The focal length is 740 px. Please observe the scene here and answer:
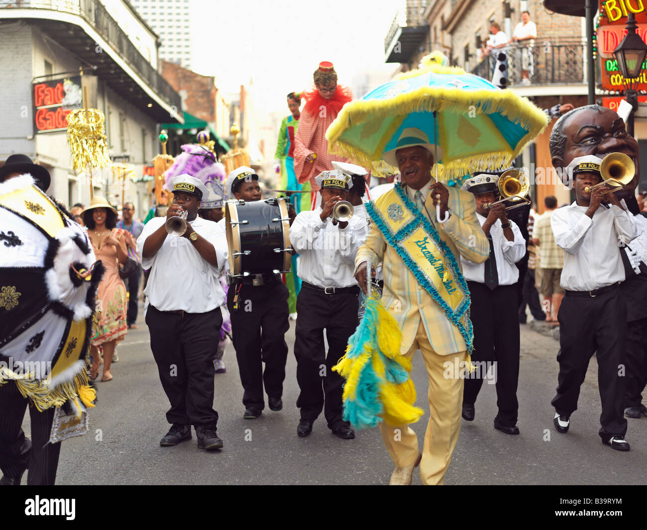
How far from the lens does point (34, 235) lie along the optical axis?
3.61m

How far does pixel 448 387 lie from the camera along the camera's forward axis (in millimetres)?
4230

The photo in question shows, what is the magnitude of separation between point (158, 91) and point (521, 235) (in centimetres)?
2887

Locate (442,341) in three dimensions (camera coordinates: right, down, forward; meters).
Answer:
(0.68, 0.44, 4.24)

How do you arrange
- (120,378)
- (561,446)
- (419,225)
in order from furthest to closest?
(120,378), (561,446), (419,225)

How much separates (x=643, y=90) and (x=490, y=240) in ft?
19.1

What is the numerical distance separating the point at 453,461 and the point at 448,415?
1.04 m

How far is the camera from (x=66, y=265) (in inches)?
145

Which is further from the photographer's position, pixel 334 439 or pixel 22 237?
pixel 334 439

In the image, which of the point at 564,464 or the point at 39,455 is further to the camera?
the point at 564,464

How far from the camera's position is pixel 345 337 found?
5.89 m

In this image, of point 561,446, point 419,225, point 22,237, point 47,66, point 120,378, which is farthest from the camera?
point 47,66

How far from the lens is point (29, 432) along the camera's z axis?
595 cm

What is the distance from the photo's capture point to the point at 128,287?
1285 centimetres

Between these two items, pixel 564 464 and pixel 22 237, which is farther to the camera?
pixel 564 464

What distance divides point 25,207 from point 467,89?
2.33 meters

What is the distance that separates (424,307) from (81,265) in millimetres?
1908

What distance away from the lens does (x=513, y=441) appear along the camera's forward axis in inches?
221

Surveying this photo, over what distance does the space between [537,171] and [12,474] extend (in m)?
18.4

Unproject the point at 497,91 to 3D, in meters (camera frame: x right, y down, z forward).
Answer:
(0.92, -0.92, 3.93)

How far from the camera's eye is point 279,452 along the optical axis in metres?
5.39

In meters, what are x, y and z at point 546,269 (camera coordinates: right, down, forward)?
(3.53, 0.08, 11.74)

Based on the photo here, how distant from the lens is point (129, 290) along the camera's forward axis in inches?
508
